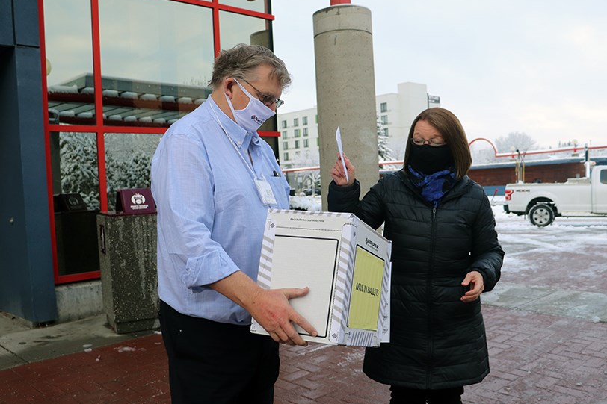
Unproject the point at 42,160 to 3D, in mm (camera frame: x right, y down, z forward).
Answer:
(-2797, -440, 6342)

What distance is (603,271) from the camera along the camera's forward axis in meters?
9.41

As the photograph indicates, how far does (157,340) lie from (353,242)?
449 cm

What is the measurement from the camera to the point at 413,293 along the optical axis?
2703mm

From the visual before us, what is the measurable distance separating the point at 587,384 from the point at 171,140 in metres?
3.90

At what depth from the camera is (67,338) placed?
234 inches

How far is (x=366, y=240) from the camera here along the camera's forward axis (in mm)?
2076

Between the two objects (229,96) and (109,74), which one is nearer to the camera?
(229,96)

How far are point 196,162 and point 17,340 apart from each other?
4.92 metres

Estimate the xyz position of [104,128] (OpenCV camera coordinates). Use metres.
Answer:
(-2.37, -0.88, 7.02)

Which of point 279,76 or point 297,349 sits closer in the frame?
point 279,76

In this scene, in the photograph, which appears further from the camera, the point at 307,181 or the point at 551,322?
the point at 307,181

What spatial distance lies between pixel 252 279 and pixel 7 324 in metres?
5.71

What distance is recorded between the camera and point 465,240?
2718 mm

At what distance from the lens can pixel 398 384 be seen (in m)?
2.69

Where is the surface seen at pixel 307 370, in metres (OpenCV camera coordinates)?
(0.04, 1.43, 4.92)

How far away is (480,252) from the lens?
2775 millimetres

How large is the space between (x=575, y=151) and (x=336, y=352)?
42726 millimetres

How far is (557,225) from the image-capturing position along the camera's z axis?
17.7 metres

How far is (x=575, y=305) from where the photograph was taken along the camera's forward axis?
7051mm

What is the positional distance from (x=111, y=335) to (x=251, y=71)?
465 cm

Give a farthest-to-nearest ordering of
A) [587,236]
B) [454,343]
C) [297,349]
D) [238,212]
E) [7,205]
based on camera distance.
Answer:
[587,236] → [7,205] → [297,349] → [454,343] → [238,212]

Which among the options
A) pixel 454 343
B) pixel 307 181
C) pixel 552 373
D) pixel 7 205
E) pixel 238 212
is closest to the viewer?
pixel 238 212
